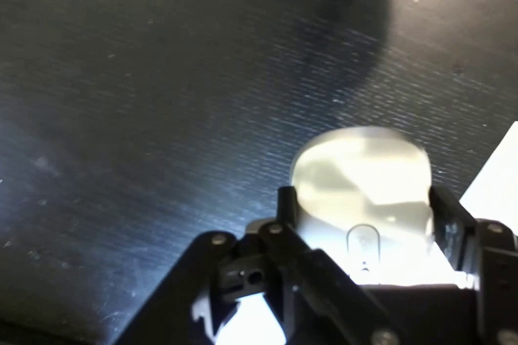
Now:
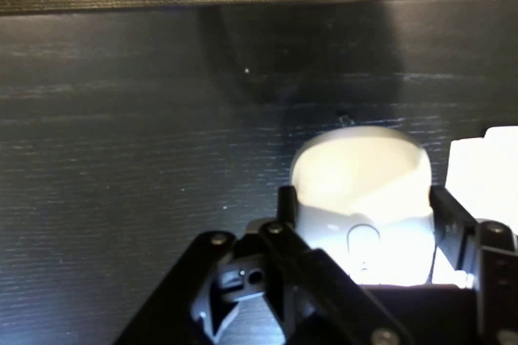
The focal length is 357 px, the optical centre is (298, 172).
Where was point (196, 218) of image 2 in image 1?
[306, 100]
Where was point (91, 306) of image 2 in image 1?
[178, 140]
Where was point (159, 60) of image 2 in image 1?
out of view
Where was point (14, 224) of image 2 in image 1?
[163, 41]
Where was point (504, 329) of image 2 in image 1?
on the gripper
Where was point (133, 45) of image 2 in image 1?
out of view
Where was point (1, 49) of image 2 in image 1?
out of view
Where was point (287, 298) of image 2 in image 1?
on the gripper
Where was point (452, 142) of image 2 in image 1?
[515, 121]
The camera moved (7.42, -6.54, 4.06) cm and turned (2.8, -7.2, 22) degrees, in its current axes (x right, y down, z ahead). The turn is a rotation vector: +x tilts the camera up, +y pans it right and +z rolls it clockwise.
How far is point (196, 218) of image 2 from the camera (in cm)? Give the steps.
Same point in image 1: (306, 100)
Lens distortion: small
Without the rotation = (306, 100) rotated by (-2.8, 7.2, -22) degrees = (326, 111)
Shift in x = 326 - 196 = 130 px
Pixels from centre = 326 - 298 = 28 px
Depth = (focal length * move right - pixels from centre * move ahead) / shift = (357 * 7.42 - 28 * 4.06) / 130 = (2648.94 - 113.68) / 130 = 2535.26 / 130 = 19.5 cm
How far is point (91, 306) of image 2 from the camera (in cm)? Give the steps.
Same point in image 1: (178, 140)
Lens distortion: small
Without the rotation = (178, 140) rotated by (-2.8, 7.2, -22) degrees = (225, 195)
Shift in x = 225 - 91 = 134 px
Pixels from centre = 225 - 298 = -73 px
Depth = (focal length * move right - pixels from centre * move ahead) / shift = (357 * 7.42 - (-73) * 4.06) / 134 = (2648.94 - (-296.38)) / 134 = 2945.32 / 134 = 22.0 cm
